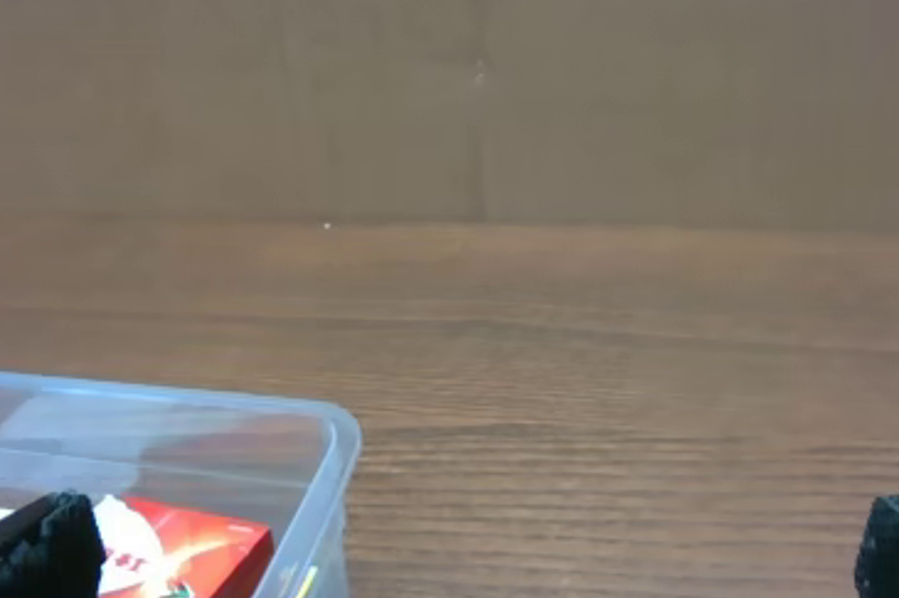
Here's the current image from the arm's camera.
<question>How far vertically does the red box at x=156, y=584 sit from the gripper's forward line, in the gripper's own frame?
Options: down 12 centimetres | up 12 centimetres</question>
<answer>down 12 centimetres</answer>
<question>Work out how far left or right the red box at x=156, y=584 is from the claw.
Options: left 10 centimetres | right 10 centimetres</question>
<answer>left 10 centimetres</answer>
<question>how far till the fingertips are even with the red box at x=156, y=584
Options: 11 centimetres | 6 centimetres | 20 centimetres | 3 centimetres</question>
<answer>11 centimetres</answer>
